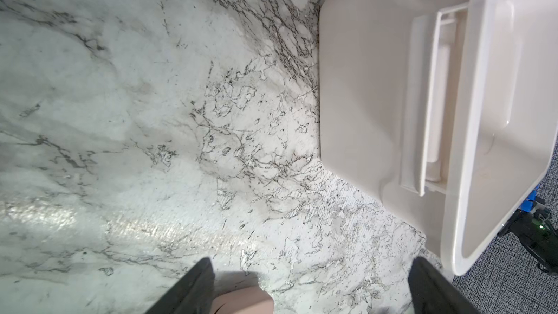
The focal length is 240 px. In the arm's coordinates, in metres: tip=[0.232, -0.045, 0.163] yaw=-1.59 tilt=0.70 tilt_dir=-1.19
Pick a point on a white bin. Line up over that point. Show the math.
White bin: pixel (449, 37)
Spot straight below the gripper: (202, 165)
Error right in the picture ≈ 0.099 m
Error up in the picture ≈ 0.093 m
Picture right, in the arm's axes = (cos(yaw), sin(yaw)) = (cos(-1.59), sin(-1.59)) = (-0.019, -1.000)
Picture up, in the arm's axes = (-sin(yaw), cos(yaw)) = (1.000, -0.019)
Move = error right * picture right + error up * picture up = 0.099 * (-0.019, -1.000) + 0.093 * (1.000, -0.019) = (0.091, -0.101) m
New position = tip + move = (0.232, -0.045) + (0.091, -0.101) = (0.323, -0.146) m
Length of the move = sqrt(0.091^2 + (-0.101)^2) = 0.136 m
Already lined up (within 0.02 m)? 0.136 >= 0.02, so no
